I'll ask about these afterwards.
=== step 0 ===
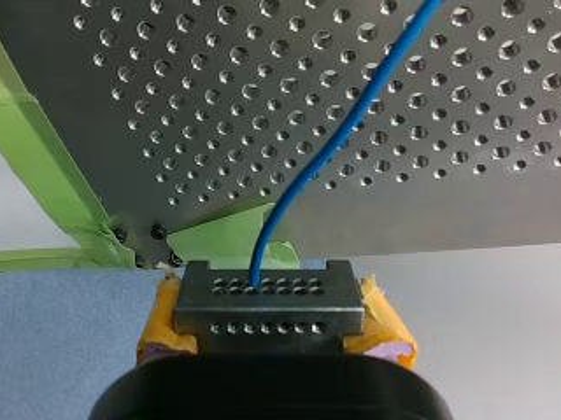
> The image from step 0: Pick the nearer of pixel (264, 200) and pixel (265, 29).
Pixel (265, 29)
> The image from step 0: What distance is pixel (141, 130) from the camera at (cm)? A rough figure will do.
30 cm
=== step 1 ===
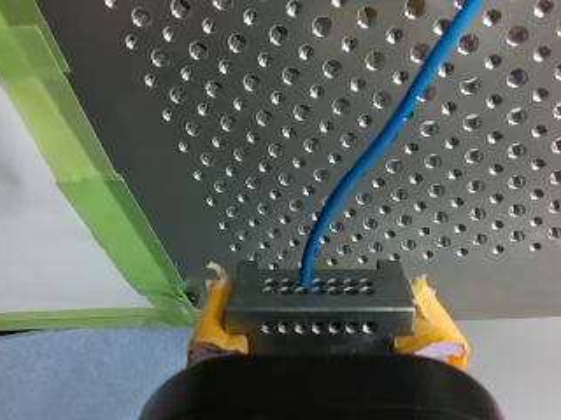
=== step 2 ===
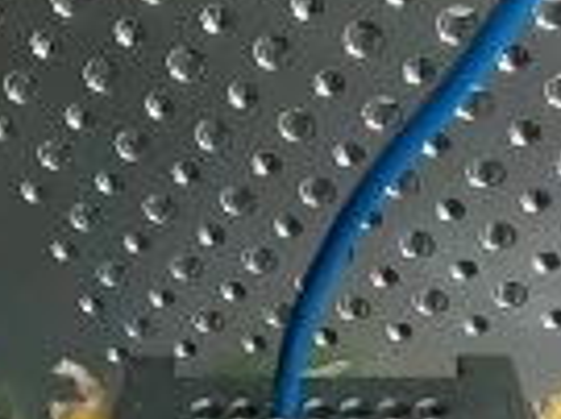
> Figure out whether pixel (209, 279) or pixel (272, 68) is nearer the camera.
Pixel (272, 68)
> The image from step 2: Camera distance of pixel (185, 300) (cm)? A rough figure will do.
33 cm
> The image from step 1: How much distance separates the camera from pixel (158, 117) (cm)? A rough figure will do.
28 cm
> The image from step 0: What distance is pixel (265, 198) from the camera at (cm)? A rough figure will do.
33 cm
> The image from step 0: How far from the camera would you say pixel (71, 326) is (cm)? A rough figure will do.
46 cm
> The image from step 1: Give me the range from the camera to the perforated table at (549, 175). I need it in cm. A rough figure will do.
27 cm
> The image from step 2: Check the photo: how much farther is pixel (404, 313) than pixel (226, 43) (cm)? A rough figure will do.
5 cm
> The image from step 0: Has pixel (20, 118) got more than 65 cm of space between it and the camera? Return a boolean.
False
